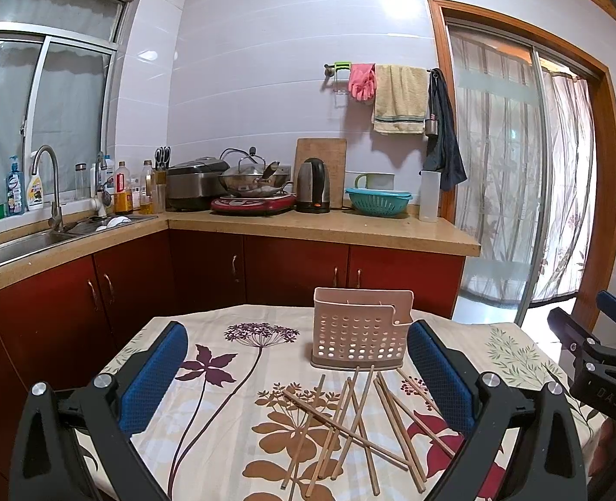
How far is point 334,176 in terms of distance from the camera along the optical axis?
1262mm

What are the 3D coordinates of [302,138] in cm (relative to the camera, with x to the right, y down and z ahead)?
(-2.6, -58.8, 131.3)

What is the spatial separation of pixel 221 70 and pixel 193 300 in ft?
4.473

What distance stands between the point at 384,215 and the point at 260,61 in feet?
3.703

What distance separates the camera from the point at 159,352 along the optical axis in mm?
82

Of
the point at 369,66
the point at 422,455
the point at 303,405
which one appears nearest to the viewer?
the point at 422,455

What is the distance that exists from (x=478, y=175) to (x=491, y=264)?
54.7cm

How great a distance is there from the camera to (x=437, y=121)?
1.022 meters

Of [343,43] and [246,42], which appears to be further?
[246,42]

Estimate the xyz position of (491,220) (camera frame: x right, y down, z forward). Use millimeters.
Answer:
(1102, -175, 1314)

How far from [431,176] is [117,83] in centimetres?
176.4

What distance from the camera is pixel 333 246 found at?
82.7cm

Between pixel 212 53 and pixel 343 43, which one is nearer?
pixel 343 43

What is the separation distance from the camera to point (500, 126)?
116.2 cm

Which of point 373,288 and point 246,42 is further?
point 246,42

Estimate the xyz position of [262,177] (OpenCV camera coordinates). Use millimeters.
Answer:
(-172, -275, 970)

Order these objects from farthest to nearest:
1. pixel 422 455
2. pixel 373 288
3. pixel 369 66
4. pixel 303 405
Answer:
pixel 369 66 > pixel 373 288 > pixel 303 405 > pixel 422 455

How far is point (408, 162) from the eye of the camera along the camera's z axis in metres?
1.206

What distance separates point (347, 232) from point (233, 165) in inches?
37.76

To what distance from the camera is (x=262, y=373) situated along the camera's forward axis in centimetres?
45.8

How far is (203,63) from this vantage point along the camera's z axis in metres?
1.325

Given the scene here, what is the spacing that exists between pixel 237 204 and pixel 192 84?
1.104 meters

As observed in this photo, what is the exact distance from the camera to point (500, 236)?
1.315m
